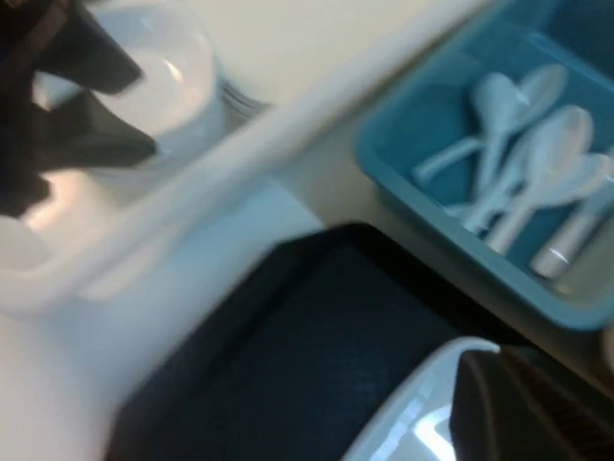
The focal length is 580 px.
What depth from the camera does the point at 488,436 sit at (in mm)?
83

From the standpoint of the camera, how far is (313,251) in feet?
1.53

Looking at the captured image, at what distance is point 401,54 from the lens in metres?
0.40

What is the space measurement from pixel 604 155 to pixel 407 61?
0.647 feet

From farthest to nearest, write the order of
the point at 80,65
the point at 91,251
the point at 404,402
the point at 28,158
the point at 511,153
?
the point at 511,153
the point at 404,402
the point at 91,251
the point at 80,65
the point at 28,158

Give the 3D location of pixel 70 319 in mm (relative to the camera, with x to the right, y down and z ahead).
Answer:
(-185, 69, 448)

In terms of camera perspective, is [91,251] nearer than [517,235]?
Yes

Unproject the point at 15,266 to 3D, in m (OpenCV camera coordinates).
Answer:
(-0.169, 0.021, 0.333)

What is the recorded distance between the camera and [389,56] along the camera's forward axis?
391mm

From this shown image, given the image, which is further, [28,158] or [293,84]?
[293,84]

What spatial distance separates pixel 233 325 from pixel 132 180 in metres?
0.14

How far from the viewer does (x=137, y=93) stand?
17.02 inches

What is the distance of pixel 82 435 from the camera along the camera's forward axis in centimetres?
41.9

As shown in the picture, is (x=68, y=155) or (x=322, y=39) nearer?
(x=68, y=155)

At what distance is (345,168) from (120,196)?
19.3cm

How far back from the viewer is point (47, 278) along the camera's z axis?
317mm

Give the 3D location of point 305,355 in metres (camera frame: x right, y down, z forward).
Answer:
(-0.001, 0.097, 0.448)

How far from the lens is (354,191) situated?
500 mm

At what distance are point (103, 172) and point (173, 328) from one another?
0.13 m

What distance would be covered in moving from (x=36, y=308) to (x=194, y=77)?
0.20 meters

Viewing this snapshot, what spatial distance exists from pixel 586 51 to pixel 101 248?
467 mm

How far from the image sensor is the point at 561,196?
491mm

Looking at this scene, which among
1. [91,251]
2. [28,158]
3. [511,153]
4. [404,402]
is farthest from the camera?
[511,153]
